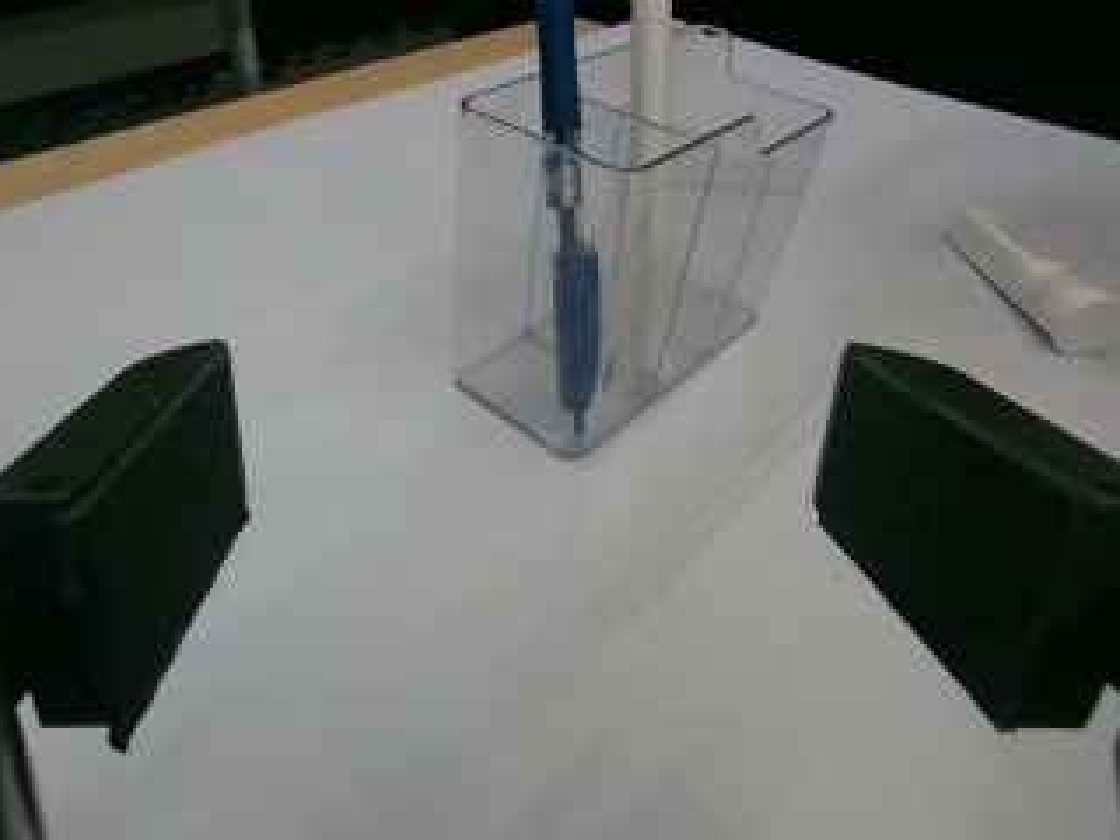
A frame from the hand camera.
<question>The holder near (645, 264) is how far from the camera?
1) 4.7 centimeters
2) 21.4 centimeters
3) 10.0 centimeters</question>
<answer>2)</answer>
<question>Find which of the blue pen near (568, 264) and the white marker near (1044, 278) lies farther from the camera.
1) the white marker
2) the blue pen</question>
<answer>1)</answer>
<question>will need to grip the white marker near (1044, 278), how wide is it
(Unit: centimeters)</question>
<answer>2.4 centimeters</answer>
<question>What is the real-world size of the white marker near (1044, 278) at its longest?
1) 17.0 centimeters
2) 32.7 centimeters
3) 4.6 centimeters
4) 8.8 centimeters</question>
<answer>4)</answer>
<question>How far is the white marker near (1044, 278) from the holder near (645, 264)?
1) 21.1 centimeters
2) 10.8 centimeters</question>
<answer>1)</answer>
